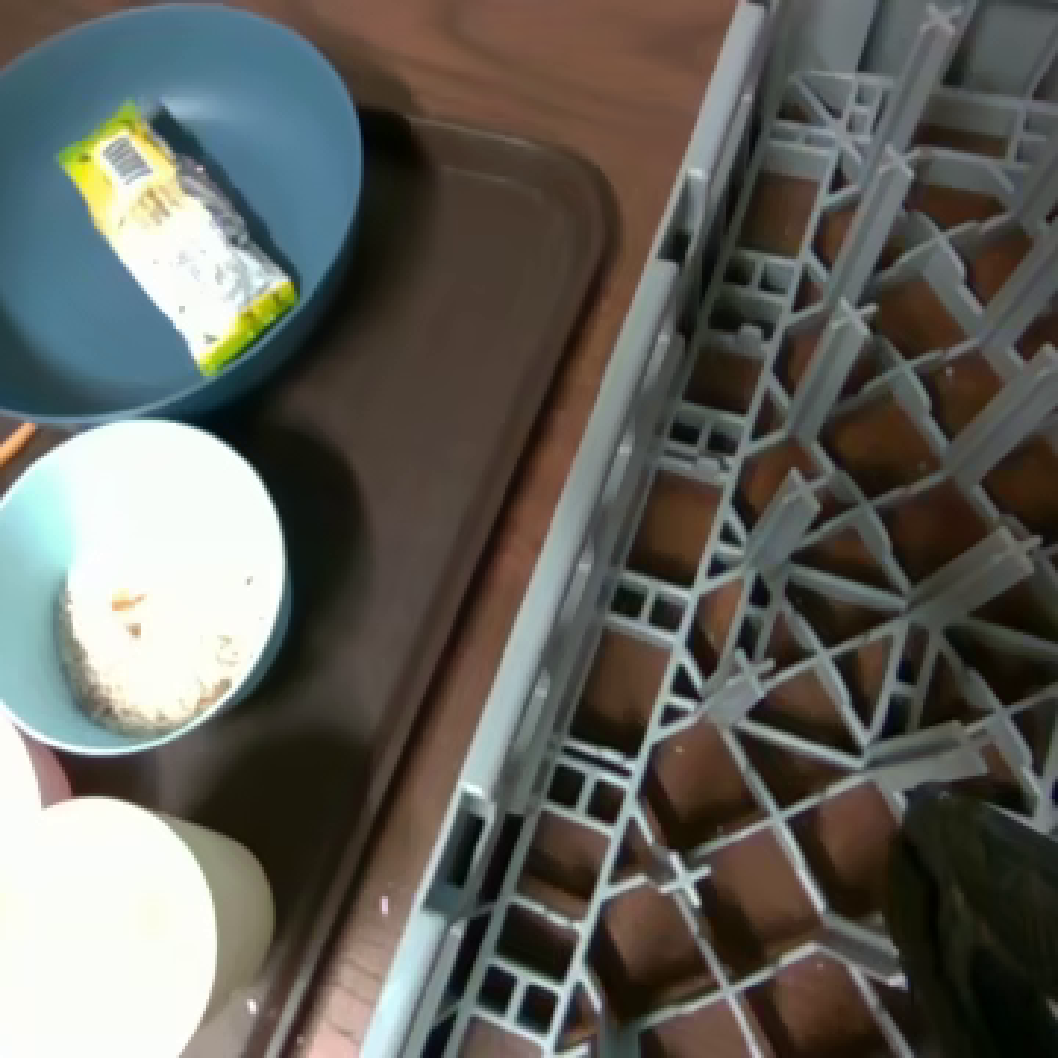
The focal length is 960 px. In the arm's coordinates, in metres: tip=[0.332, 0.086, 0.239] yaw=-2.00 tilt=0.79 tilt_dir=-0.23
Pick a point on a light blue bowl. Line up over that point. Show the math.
Light blue bowl: pixel (139, 495)
Going straight down, the gripper lands at: (548, 869)
Gap right in the picture ≈ -0.146 m
Gap up in the picture ≈ 0.134 m
Picture right, in the arm's axes = (cos(yaw), sin(yaw)) = (cos(-2.00), sin(-2.00)) = (-0.416, -0.909)
Picture up, in the arm's axes = (-sin(yaw), cos(yaw)) = (0.909, -0.416)
Move = gap right * picture right + gap up * picture up = -0.146 * (-0.416, -0.909) + 0.134 * (0.909, -0.416) = (0.183, 0.077) m
Goal = tip + move = (0.332, 0.086) + (0.183, 0.077) = (0.515, 0.163) m
Length of the move = sqrt(0.183^2 + 0.077^2) = 0.199 m
Lined up before moving (within 0.02 m)? 0.199 >= 0.02, so no
